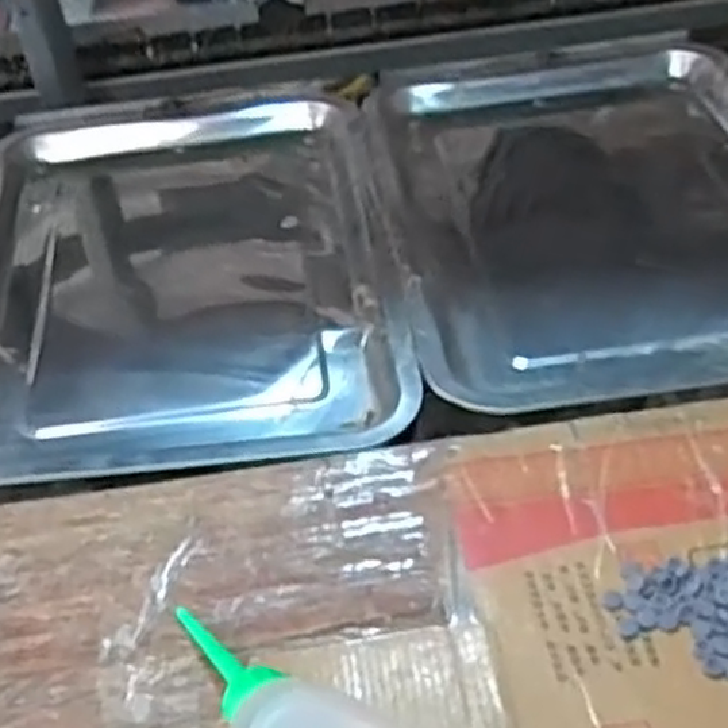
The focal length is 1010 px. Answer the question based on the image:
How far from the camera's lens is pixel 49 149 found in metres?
0.765

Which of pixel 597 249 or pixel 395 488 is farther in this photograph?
pixel 597 249

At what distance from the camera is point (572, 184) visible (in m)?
0.718

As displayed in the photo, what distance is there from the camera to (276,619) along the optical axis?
44.0 centimetres

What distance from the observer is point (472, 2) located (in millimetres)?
939

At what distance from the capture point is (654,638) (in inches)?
16.47

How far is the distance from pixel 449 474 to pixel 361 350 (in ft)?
0.385

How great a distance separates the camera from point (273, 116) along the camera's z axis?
0.779m

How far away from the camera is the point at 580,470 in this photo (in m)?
0.487

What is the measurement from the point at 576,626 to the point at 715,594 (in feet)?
0.202

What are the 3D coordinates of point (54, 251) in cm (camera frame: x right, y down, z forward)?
(-20.8, -7.3, 68.9)

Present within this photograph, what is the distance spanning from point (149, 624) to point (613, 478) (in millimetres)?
230

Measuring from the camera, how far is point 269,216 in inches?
27.63

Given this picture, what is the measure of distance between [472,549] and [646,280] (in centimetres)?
24.6

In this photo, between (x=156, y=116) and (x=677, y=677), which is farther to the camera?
(x=156, y=116)

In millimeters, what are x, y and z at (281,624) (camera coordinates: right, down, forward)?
(-37, 116, 438)

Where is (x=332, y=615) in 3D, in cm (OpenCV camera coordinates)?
(-1.4, 11.2, 43.9)

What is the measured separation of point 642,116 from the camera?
76.7cm

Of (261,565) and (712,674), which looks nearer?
(712,674)

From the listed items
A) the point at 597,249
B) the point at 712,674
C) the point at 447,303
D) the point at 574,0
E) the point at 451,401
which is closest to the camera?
the point at 712,674

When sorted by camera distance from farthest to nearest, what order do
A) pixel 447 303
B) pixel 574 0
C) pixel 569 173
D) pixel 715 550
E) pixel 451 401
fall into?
pixel 574 0 > pixel 569 173 > pixel 447 303 > pixel 451 401 > pixel 715 550

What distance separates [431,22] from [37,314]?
0.485 metres

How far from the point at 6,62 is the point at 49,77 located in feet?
0.453
